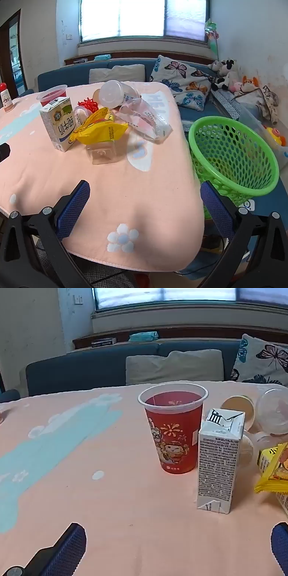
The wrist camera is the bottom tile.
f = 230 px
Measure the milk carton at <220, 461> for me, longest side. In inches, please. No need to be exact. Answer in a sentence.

It's about 5 inches long.

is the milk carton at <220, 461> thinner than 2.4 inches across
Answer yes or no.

yes

